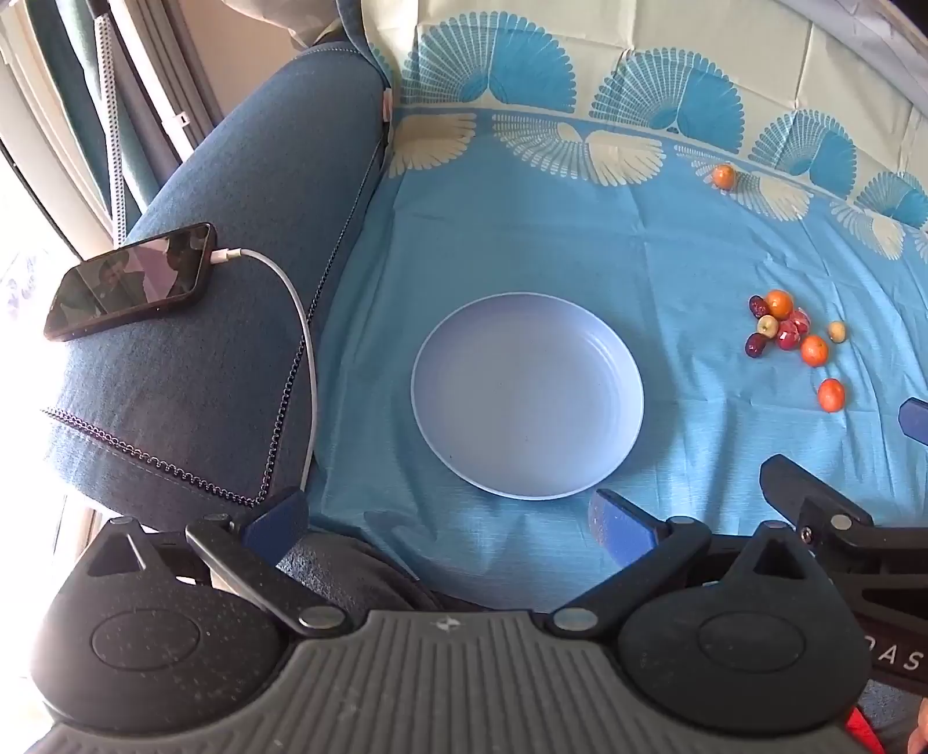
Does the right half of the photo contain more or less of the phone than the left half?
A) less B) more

A

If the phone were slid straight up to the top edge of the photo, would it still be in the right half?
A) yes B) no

B

